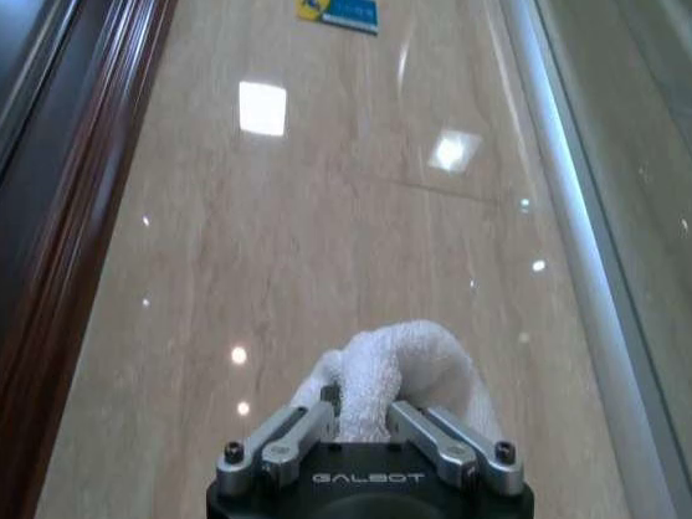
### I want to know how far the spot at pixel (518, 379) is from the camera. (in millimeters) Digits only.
410

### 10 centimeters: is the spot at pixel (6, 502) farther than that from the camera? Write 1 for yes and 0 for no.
1

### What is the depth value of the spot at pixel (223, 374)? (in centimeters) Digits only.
36.2

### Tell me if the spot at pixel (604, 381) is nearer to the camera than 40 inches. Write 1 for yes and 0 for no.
1

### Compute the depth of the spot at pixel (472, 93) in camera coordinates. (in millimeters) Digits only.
594

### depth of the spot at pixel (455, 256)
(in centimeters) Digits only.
46.3

